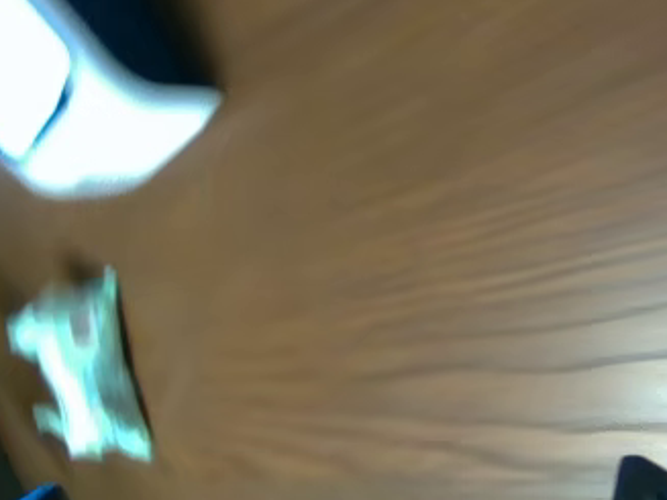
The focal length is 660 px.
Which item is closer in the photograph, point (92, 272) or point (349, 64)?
point (349, 64)

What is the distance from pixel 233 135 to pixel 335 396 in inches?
5.36

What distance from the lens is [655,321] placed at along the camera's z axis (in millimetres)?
221

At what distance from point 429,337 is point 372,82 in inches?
4.21

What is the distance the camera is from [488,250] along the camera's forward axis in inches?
9.86

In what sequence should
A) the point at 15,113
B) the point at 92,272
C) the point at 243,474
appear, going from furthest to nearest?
the point at 92,272 → the point at 243,474 → the point at 15,113

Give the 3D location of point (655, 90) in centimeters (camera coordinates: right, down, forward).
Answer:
(9.6, -4.7, 20.0)

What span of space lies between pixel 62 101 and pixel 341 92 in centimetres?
11.2

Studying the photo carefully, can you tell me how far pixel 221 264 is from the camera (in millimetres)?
348

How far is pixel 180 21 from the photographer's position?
12.15 inches

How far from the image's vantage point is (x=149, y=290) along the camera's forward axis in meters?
0.397

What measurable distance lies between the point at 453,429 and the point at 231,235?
14.4 cm

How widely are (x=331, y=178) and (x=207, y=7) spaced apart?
0.095m

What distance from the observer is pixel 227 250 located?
34.1 cm

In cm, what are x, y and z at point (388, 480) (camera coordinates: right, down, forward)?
(2.7, 11.4, 32.3)

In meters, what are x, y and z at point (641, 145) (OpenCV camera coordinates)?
(0.095, -0.032, 0.207)

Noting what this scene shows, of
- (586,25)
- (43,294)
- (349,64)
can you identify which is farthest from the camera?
(43,294)

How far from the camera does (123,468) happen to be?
0.500 meters

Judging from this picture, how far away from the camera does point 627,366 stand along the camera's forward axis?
0.759ft

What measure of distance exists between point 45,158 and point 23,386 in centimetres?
34.7

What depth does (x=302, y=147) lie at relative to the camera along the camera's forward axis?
0.290 m

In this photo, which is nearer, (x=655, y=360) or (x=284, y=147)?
(x=655, y=360)

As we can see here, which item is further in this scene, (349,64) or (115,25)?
(115,25)
